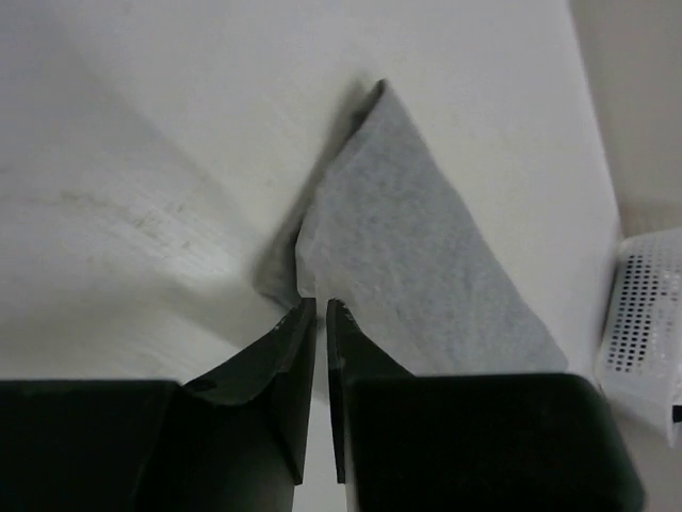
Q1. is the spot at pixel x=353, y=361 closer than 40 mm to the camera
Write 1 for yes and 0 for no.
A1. 0

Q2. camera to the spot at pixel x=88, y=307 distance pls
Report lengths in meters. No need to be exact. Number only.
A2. 0.15

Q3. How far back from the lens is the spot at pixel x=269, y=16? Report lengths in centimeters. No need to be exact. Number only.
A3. 19

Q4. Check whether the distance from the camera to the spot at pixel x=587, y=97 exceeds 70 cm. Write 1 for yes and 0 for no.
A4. 0

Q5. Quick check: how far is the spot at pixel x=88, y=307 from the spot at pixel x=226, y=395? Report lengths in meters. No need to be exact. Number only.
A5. 0.11

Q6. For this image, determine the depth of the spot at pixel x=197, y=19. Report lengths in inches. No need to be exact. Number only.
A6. 7

